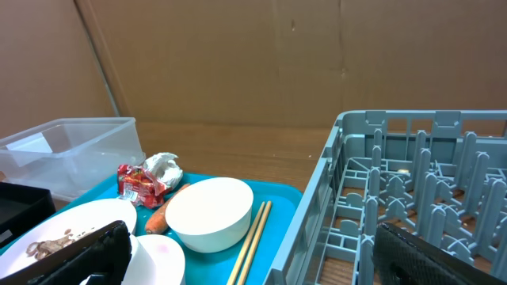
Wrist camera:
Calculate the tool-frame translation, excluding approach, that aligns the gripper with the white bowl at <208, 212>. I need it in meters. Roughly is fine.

left: 0.06 m; down: 0.16 m

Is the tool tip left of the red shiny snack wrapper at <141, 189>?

no

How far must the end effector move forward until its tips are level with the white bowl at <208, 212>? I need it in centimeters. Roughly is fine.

20 cm

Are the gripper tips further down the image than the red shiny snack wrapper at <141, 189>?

yes

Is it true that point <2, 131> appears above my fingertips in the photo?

yes

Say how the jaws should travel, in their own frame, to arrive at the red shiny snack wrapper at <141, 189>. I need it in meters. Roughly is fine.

left: 0.20 m; down: 0.20 m; forward: 0.31 m

